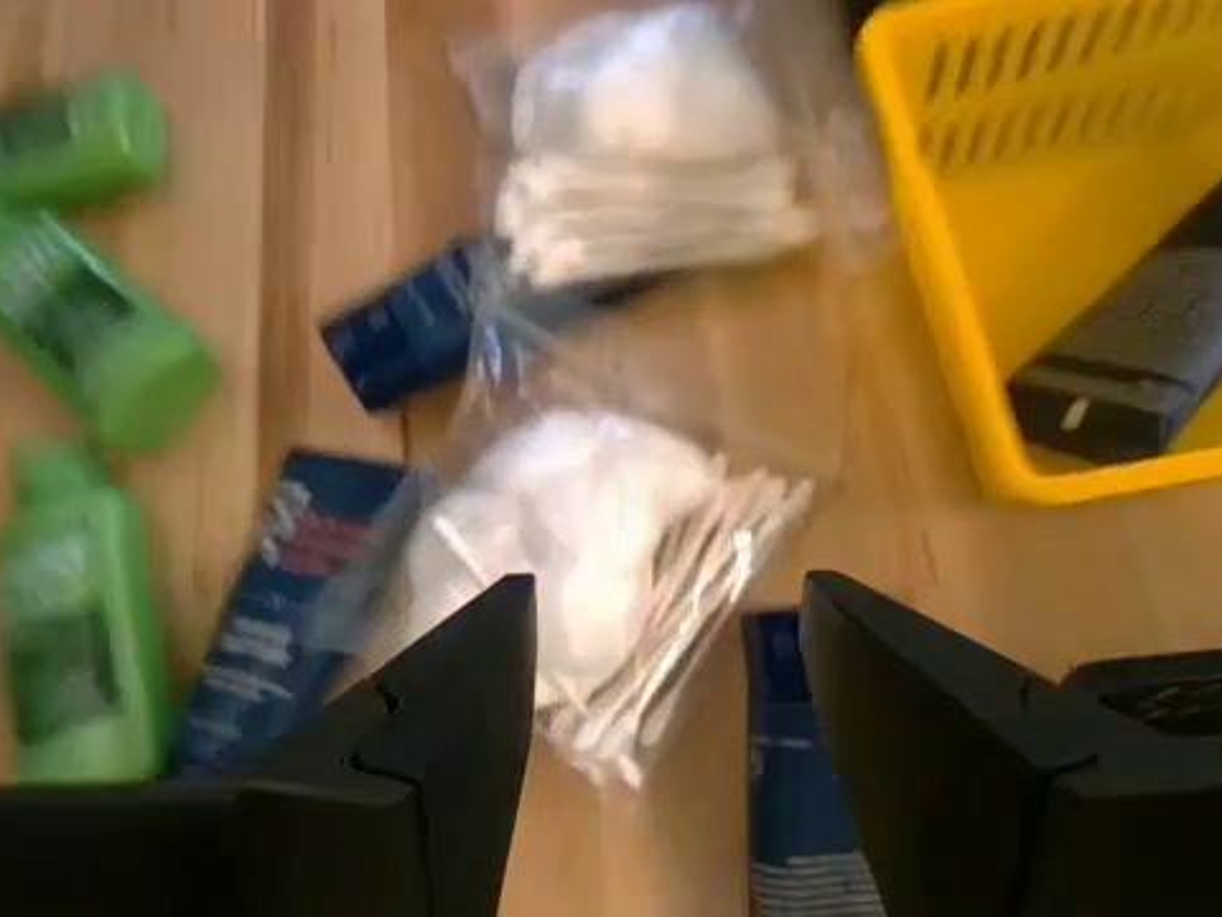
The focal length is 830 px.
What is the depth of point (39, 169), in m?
0.25
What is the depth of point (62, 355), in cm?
22.5
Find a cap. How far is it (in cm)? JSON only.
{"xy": [59, 469], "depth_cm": 21.7}
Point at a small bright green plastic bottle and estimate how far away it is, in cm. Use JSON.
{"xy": [120, 357], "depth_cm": 22.3}
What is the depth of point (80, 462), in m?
0.22
